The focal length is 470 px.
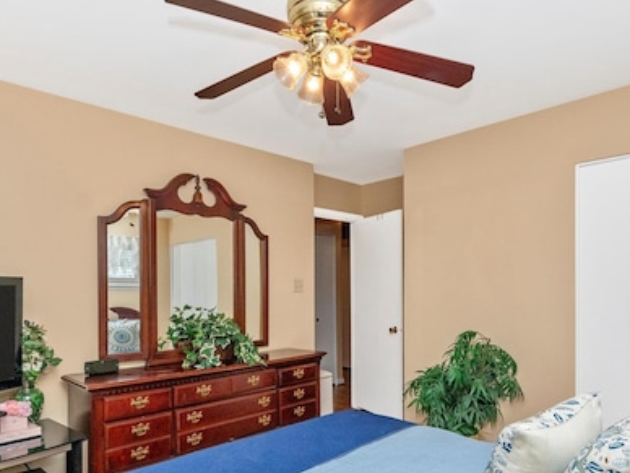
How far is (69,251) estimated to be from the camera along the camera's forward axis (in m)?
3.03

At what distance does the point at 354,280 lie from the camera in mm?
4783

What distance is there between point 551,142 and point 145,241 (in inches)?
112

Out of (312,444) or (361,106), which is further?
(361,106)

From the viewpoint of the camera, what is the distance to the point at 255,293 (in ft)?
12.8

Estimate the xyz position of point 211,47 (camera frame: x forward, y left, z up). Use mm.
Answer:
(2483, 508, 916)

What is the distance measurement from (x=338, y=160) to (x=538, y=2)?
95.2 inches

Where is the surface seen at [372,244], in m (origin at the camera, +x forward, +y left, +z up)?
(4.60, -0.56, -0.10)

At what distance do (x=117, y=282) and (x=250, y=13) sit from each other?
2166 millimetres

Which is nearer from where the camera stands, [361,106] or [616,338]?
[616,338]

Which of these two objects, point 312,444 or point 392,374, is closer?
point 312,444

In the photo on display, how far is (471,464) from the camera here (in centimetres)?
171

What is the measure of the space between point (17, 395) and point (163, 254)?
4.12ft

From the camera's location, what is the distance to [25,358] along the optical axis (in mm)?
2579

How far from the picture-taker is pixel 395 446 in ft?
6.30

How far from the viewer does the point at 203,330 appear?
330 centimetres

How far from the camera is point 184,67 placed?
2.69 meters

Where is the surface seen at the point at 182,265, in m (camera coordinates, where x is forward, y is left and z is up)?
(3.49, 0.97, -0.23)

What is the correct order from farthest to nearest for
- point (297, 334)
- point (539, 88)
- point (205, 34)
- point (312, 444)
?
point (297, 334), point (539, 88), point (205, 34), point (312, 444)

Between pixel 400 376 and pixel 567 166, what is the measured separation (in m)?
2.18

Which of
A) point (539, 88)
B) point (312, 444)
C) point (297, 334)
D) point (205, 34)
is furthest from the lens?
point (297, 334)

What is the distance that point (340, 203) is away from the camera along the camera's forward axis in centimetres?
505

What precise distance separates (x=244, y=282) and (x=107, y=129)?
1.45 m
